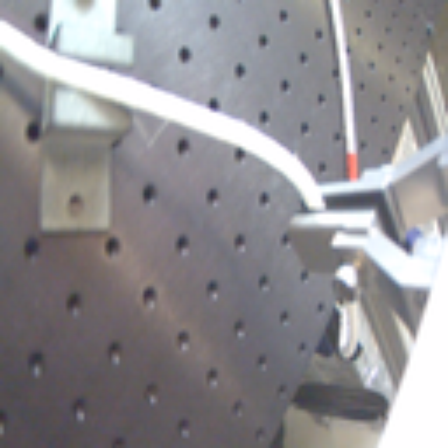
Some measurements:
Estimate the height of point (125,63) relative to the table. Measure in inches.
about 1.1 inches

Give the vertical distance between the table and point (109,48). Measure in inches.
about 1.1 inches

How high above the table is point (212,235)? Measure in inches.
about 0.0 inches

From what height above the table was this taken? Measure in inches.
about 5.9 inches

